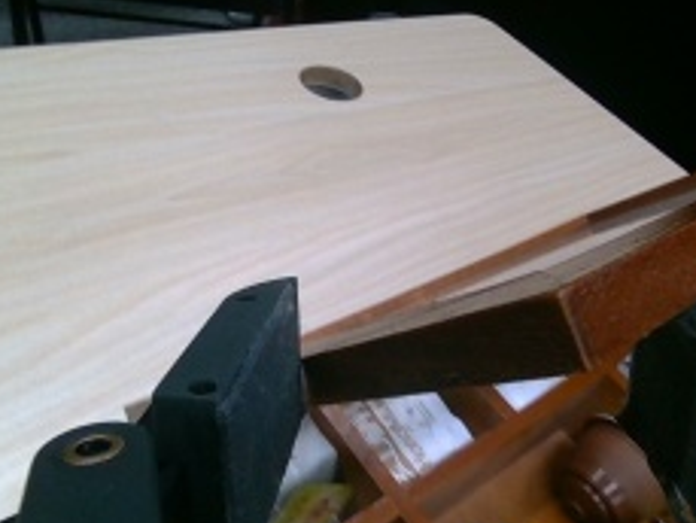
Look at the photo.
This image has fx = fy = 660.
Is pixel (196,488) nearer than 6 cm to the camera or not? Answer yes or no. no
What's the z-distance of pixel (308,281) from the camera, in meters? about 0.364 m
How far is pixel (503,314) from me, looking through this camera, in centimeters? about 7.0 cm
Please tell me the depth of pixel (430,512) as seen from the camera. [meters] about 0.266 m
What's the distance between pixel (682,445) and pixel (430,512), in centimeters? about 20.1 cm
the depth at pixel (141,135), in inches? about 16.6 in
